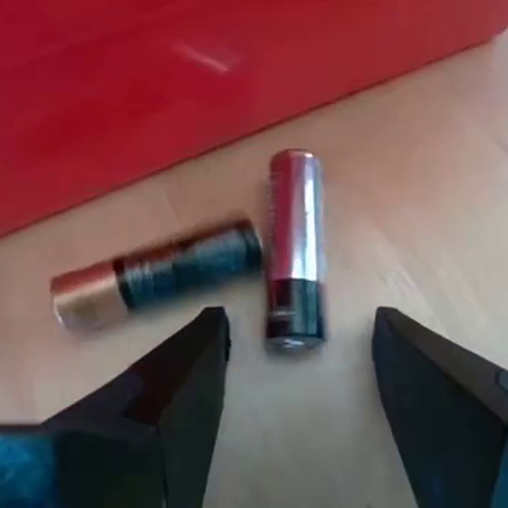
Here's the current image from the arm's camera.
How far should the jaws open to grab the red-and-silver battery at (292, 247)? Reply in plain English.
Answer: Probably around 0.5 in.
